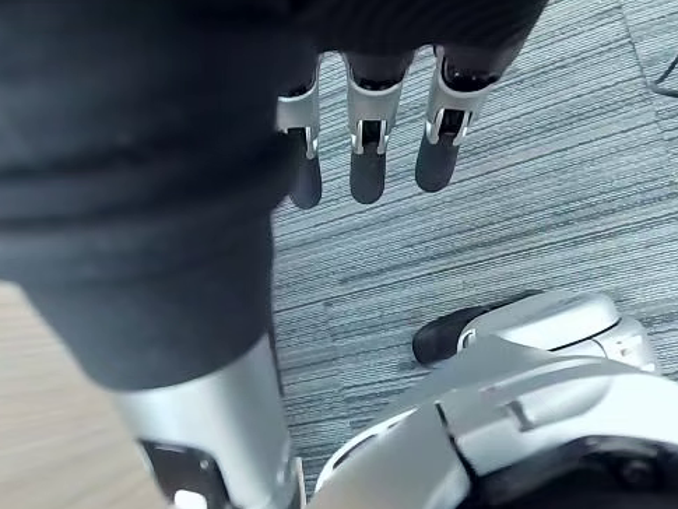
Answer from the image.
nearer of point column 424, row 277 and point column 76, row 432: point column 76, row 432
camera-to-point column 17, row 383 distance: 11 inches
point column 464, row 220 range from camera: 24 inches
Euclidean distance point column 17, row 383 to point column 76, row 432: 2 inches
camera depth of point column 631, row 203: 22 inches
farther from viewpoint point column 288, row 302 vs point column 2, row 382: point column 288, row 302
